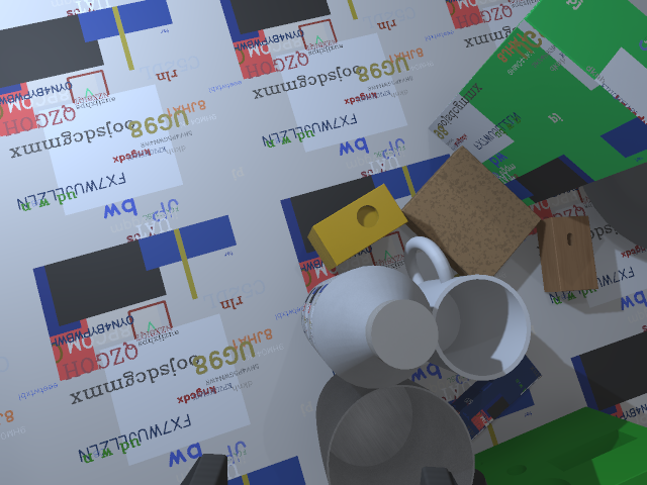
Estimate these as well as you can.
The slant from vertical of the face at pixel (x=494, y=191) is 90 degrees.
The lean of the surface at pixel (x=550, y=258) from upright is 0 degrees.
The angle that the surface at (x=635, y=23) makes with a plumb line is 90 degrees.
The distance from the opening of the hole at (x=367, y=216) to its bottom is 0.5 centimeters.
